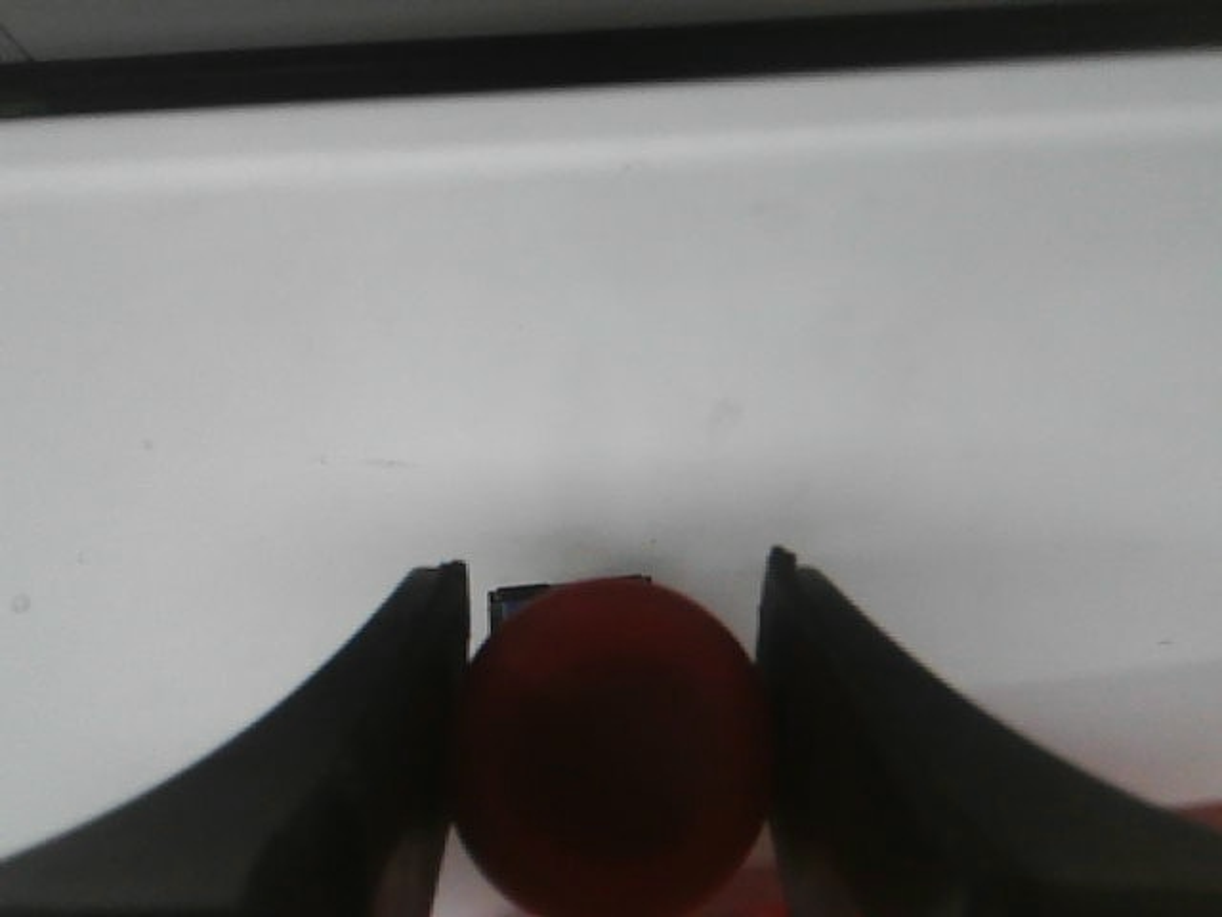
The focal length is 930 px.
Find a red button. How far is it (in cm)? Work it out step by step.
Pixel: (613, 726)
Edge pixels: (453, 748), (766, 748)
Size in pixels = 766 - 453 = 313 px
Actual size ≈ 3.5 cm
Distance = focal length · actual size / size in pixels = 930 · 3.5 / 313 = 10.4 cm
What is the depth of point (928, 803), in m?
0.072
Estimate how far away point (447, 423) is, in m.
0.224
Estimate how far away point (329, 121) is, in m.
0.240
